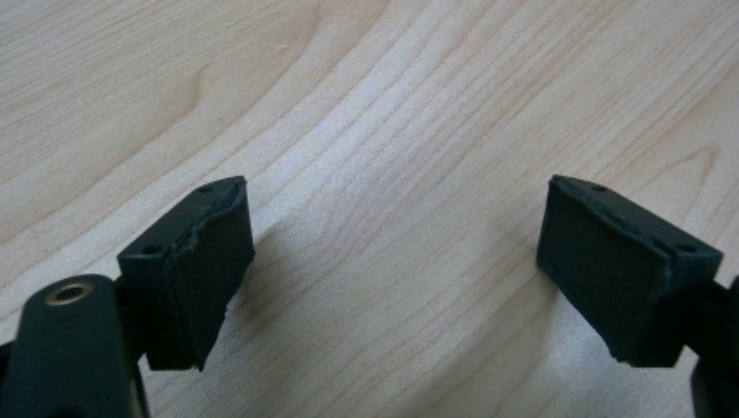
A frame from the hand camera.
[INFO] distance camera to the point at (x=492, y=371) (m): 0.089
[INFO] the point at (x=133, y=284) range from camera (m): 0.062
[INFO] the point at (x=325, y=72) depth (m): 0.128
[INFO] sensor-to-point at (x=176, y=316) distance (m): 0.063
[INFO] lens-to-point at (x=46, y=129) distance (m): 0.116
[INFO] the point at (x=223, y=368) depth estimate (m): 0.089
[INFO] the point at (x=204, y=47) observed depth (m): 0.132
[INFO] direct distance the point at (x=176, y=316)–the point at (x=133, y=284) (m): 0.009
